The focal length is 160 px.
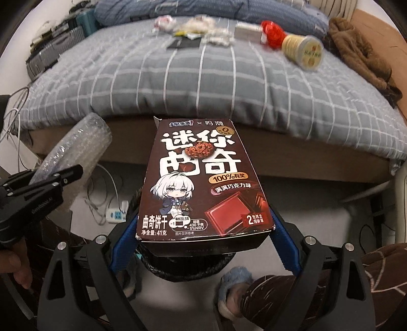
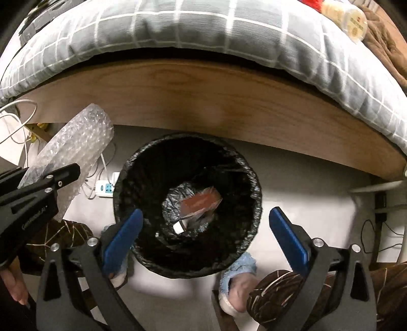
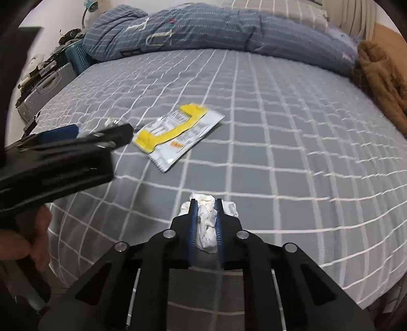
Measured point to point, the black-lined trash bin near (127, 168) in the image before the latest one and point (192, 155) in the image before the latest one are 14.3 cm apart.
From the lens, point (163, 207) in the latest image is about 14.6 cm away.
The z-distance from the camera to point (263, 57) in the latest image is 51.3 cm.
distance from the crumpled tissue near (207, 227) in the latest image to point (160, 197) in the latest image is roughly 6.6 cm
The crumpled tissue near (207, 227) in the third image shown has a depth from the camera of 11.2 cm.
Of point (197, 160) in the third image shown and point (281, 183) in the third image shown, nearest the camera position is point (281, 183) in the third image shown.
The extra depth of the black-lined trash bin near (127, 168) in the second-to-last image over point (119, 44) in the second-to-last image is 17.2 cm.
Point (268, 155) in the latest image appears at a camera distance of 18.2 cm.
